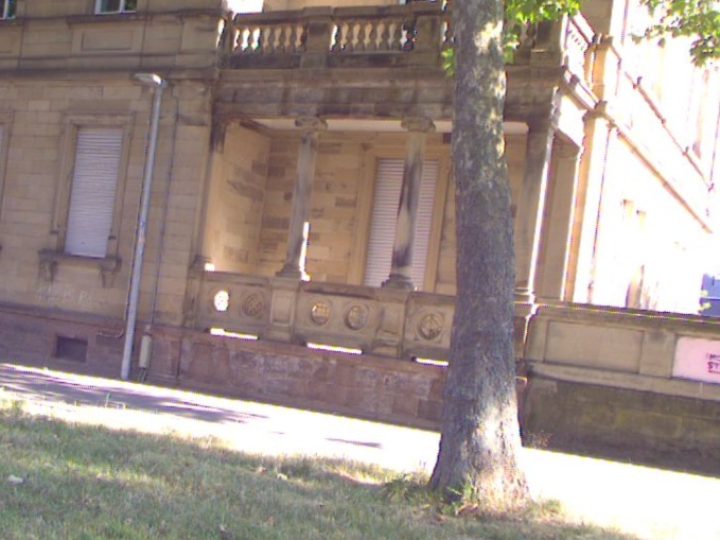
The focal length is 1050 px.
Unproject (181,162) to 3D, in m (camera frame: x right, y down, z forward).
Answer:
(-2.75, -1.59, 15.95)

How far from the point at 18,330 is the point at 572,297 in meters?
8.83

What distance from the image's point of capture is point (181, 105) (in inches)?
631

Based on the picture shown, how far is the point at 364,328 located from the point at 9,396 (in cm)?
652

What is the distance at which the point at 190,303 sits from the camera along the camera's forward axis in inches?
621

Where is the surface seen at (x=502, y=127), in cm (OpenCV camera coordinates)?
(106, -104, 835)

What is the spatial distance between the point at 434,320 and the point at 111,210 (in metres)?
5.75

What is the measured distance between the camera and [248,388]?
596 inches

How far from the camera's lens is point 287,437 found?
1124cm

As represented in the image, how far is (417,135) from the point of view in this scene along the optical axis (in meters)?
14.6

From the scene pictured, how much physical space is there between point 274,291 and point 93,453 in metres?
6.99

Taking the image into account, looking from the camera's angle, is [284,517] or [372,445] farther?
[372,445]

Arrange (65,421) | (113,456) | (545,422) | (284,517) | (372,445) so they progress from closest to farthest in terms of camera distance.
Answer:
(284,517) < (113,456) < (65,421) < (372,445) < (545,422)

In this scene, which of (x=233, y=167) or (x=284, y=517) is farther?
(x=233, y=167)

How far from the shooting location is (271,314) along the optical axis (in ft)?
49.9

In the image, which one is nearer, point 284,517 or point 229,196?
point 284,517

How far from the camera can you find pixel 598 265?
633 inches

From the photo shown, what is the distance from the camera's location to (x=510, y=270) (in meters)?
8.19

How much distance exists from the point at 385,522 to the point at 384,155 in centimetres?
1004

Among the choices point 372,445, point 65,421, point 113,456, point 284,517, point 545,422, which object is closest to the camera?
point 284,517

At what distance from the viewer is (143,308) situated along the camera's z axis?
15996mm

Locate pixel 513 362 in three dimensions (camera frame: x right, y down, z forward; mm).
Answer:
(1144, 682, 8167)

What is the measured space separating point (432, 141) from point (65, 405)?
7410mm
